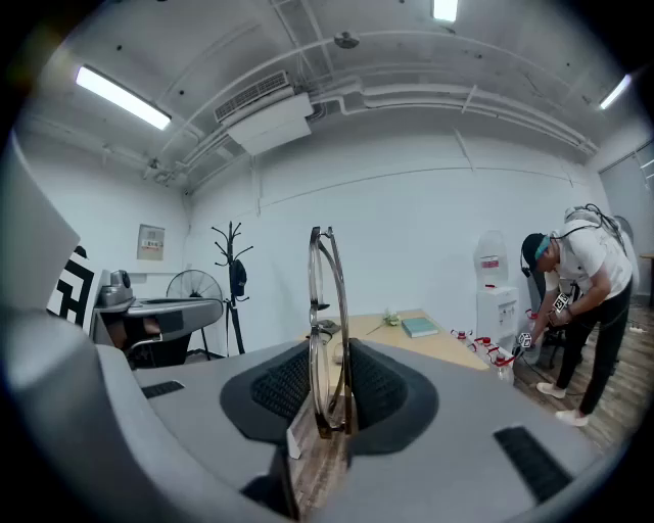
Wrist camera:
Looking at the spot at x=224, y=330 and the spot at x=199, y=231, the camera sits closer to the spot at x=224, y=330.
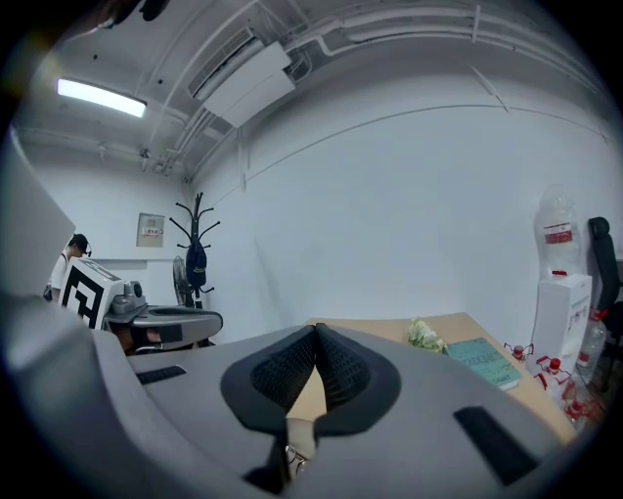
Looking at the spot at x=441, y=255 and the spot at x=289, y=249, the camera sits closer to the spot at x=441, y=255.
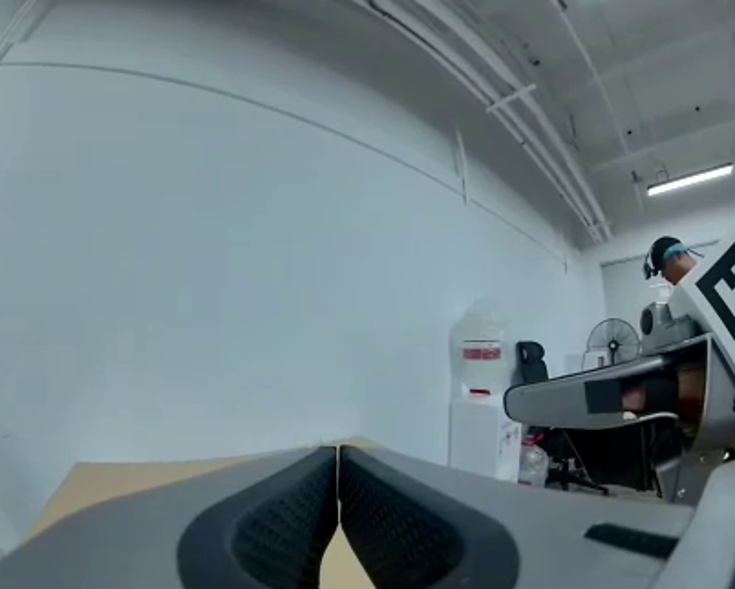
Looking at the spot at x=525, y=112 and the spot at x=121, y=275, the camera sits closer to the spot at x=121, y=275.
